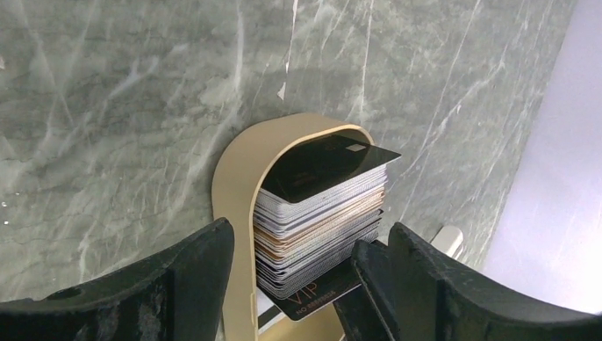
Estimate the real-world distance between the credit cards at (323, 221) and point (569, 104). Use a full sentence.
The 3D distance between the credit cards at (323, 221) and point (569, 104) comes to 0.683 m.
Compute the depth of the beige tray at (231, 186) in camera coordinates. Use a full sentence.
The beige tray at (231, 186) lies at roughly 0.196 m from the camera.
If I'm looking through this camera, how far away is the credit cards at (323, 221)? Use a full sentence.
The distance from the camera to the credit cards at (323, 221) comes out to 0.191 m.
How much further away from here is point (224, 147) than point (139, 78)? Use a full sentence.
The depth offset of point (224, 147) relative to point (139, 78) is 0.043 m.
